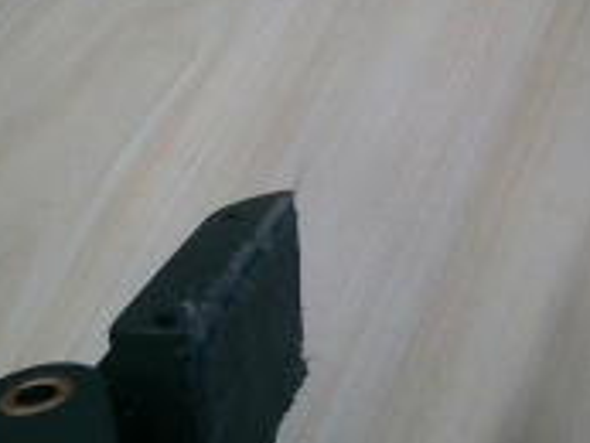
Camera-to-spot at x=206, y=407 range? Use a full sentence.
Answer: The depth at the spot at x=206, y=407 is 7.4 centimeters.
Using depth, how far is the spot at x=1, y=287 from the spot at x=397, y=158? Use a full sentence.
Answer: The direct distance between the spot at x=1, y=287 and the spot at x=397, y=158 works out to 10.2 centimeters.
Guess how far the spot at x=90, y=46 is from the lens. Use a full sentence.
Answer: The camera sees the spot at x=90, y=46 at a depth of 23.9 centimeters.
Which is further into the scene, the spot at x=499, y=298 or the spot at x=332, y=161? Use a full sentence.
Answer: Between the spot at x=499, y=298 and the spot at x=332, y=161, the more distant from the lens is the spot at x=332, y=161.
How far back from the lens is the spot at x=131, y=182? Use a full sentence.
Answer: Measured from the camera, the spot at x=131, y=182 is 20.9 centimeters away.
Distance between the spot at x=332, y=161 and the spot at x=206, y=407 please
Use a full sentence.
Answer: The vector from the spot at x=332, y=161 to the spot at x=206, y=407 has a length of 13.1 centimeters.
